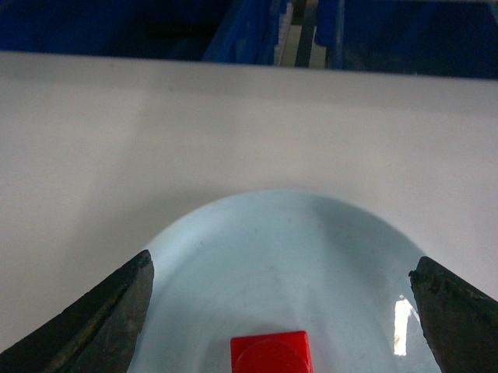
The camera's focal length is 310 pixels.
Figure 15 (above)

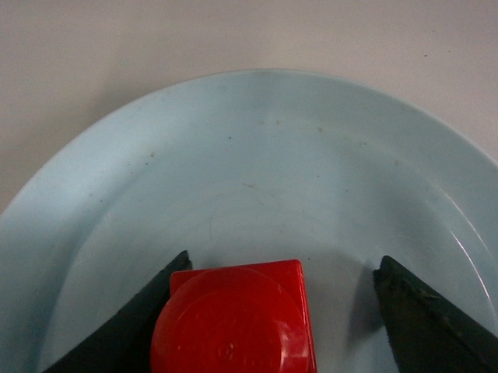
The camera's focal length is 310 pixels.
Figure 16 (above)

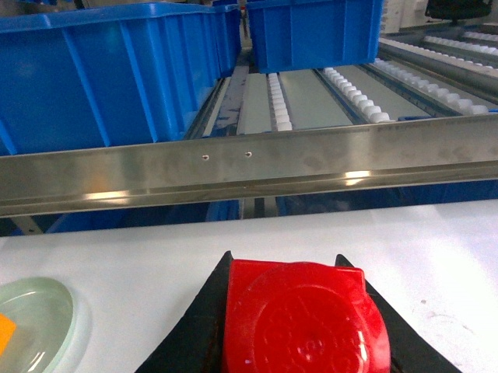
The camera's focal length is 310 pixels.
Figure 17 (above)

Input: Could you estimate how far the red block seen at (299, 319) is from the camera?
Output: approx. 0.063 meters
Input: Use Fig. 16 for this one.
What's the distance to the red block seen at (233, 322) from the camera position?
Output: approx. 0.063 meters
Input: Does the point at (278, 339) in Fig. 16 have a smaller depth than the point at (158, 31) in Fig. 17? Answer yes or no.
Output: yes
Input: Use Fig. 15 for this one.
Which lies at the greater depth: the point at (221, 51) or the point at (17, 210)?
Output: the point at (221, 51)
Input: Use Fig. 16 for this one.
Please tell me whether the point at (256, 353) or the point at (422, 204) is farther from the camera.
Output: the point at (422, 204)
